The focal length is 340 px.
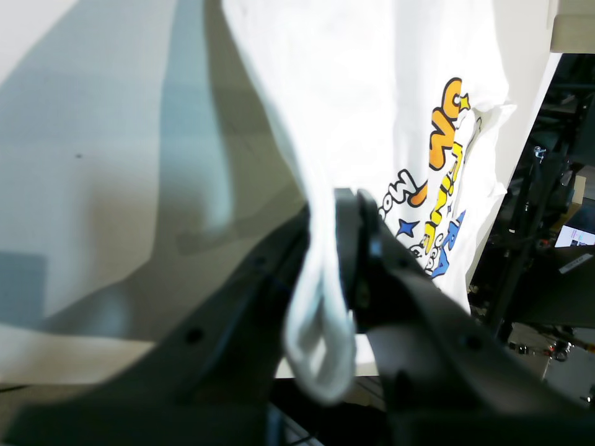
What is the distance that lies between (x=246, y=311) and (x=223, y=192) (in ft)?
0.346

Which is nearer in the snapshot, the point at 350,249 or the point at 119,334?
the point at 350,249

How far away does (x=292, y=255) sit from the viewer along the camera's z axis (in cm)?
9.2

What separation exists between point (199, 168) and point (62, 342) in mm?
85

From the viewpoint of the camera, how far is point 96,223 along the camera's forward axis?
135mm

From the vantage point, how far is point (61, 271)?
0.428 feet

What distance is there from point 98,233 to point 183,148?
0.046 meters

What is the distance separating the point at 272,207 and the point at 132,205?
7.2 cm

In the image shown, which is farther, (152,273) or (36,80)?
(152,273)

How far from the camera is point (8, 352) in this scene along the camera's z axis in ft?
0.412

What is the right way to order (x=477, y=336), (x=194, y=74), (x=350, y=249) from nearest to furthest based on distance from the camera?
(x=477, y=336), (x=350, y=249), (x=194, y=74)

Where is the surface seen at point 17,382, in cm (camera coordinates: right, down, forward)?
(-9.8, 5.7, 12.9)

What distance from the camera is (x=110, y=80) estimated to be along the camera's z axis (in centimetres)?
12.5

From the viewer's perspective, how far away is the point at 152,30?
0.425 feet

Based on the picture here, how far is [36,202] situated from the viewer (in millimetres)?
120

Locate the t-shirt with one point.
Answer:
(368, 93)

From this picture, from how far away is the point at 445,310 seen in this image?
0.068 metres

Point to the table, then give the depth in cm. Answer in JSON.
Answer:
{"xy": [59, 155], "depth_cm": 12.1}

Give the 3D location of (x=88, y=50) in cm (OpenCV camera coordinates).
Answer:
(-6.7, -5.6, 11.9)
